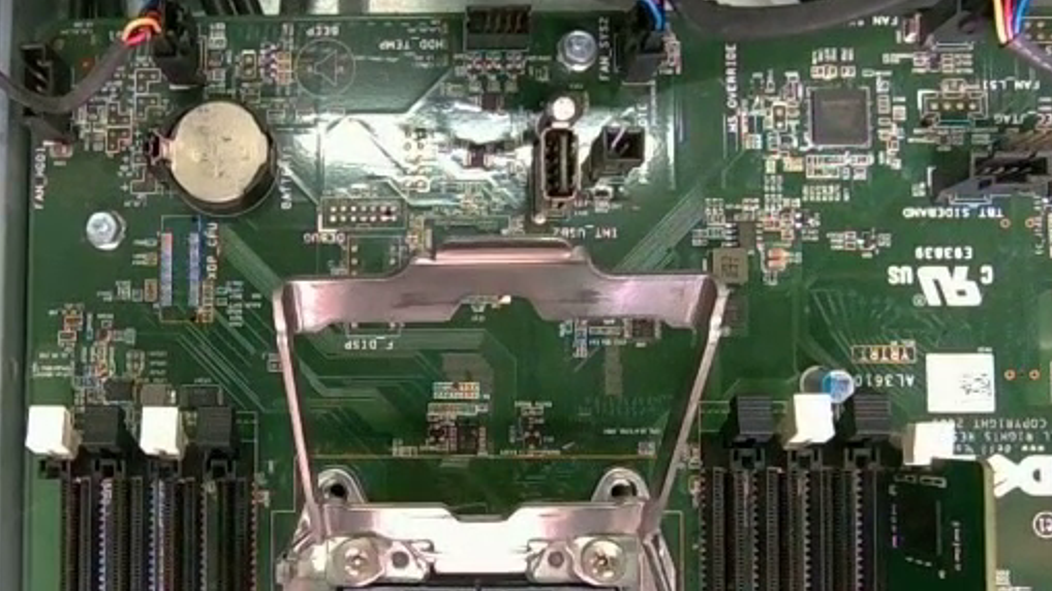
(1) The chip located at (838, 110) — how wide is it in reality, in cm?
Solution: Looks like 1.1 cm.
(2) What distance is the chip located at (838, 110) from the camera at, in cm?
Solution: About 16.1 cm.
